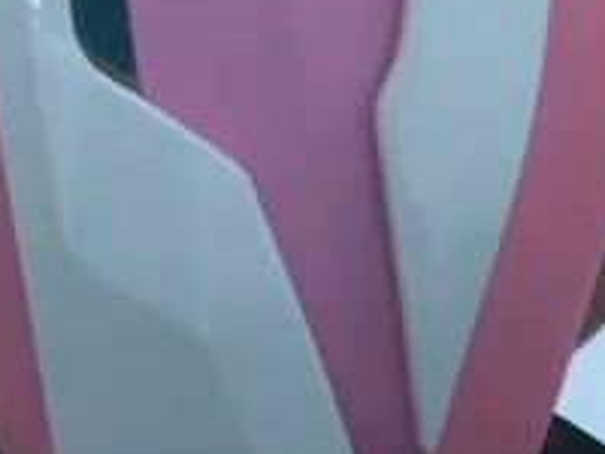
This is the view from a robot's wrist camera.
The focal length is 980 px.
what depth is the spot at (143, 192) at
Somewhere near 76 millimeters.
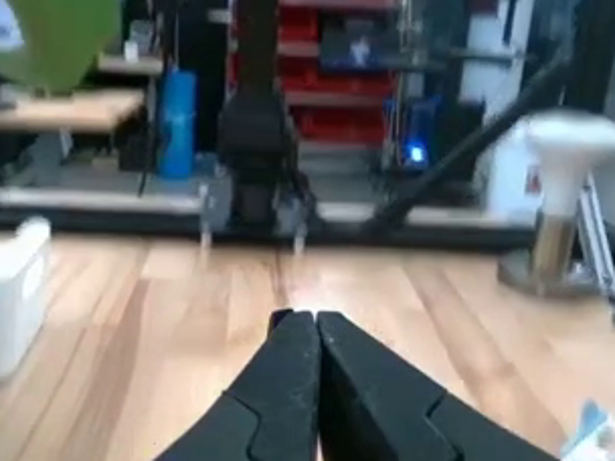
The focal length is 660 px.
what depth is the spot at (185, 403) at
Somewhere near 439 millimeters.
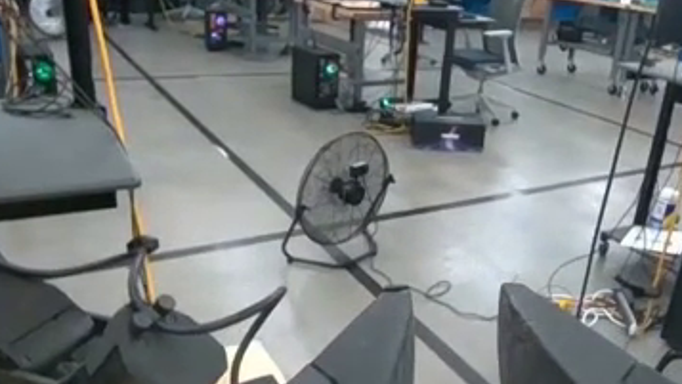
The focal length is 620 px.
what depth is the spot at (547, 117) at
Somewhere near 5523 millimeters.
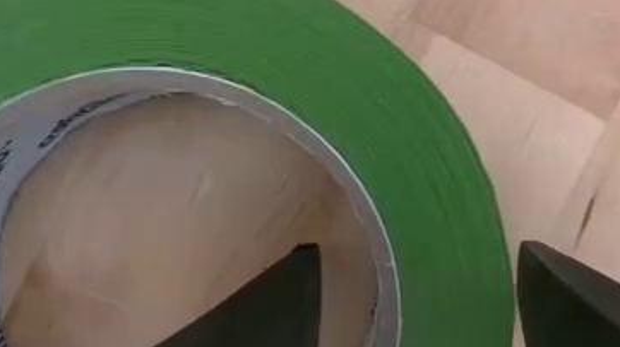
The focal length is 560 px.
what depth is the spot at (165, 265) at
Somewhere near 116 millimeters.
